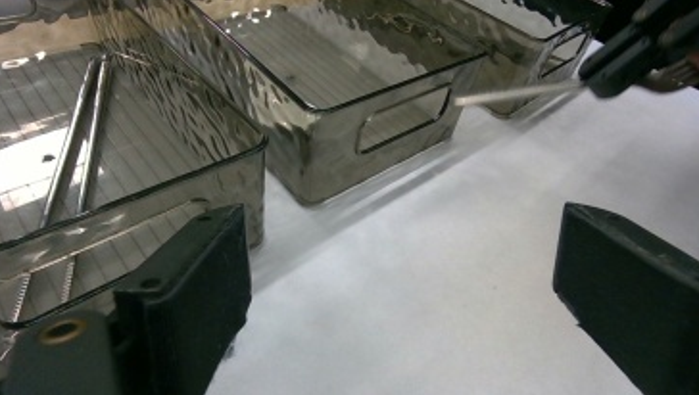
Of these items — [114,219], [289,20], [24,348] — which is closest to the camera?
[24,348]

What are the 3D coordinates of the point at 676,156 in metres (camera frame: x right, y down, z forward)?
(0.301, -0.038, 0.365)

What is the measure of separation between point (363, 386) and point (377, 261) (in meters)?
0.07

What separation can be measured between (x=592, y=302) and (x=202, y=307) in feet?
0.24

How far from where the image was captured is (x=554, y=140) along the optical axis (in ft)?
1.17

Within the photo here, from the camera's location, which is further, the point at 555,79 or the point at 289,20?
the point at 289,20

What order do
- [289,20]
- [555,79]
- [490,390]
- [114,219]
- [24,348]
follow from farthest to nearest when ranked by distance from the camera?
[289,20] → [555,79] → [490,390] → [114,219] → [24,348]

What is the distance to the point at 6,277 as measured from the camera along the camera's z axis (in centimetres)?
14.7

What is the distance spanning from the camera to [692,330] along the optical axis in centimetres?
6.0

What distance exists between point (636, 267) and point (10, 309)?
0.25 meters

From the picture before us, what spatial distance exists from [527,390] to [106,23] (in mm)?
368

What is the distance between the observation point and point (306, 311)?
8.69 inches

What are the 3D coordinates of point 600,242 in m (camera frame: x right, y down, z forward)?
(0.048, 0.009, 0.078)

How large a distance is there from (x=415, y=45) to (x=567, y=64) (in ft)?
0.56

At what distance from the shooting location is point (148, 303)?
0.06m

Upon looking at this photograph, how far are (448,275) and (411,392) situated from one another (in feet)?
0.24

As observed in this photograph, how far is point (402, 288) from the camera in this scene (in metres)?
0.24

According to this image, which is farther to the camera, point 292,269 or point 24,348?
point 292,269

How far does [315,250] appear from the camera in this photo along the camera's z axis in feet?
0.81

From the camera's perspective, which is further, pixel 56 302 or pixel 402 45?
pixel 402 45

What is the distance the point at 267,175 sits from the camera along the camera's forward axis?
0.933 ft

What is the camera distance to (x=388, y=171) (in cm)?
30.2

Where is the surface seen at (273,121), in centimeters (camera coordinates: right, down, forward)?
(-4.4, -4.5, 24.9)
